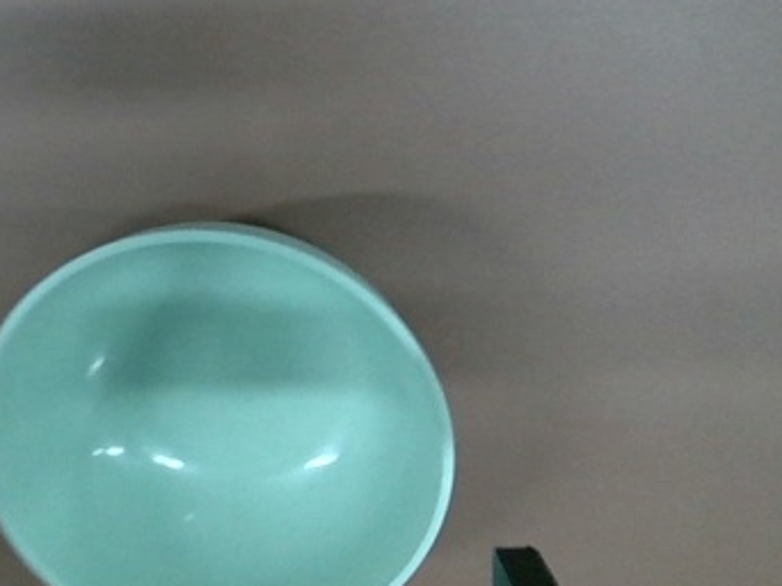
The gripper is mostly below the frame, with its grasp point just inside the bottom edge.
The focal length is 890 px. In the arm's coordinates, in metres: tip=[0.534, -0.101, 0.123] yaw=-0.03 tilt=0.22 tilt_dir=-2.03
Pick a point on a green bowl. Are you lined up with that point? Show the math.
Green bowl: at (213, 454)
Spot straight below the gripper: (290, 311)
Error right in the image ≈ -0.026 m
Error up in the image ≈ -0.053 m
Image right, in the arm's axes = (cos(yaw), sin(yaw)) = (cos(-0.03), sin(-0.03)) = (1.000, -0.030)
Image up, in the arm's axes = (-sin(yaw), cos(yaw)) = (0.030, 1.000)
Move = error right × image right + error up × image up = -0.026 × (1.000, -0.030) + (-0.053) × (0.030, 1.000) = (-0.028, -0.052) m
Goal = tip + move = (0.534, -0.101) + (-0.028, -0.052) = (0.506, -0.153) m
Distance to move = √((-0.028)² + (-0.052)²) = 0.059 m
Lined up (within 0.02 m)? 0.059 ≥ 0.02, so no
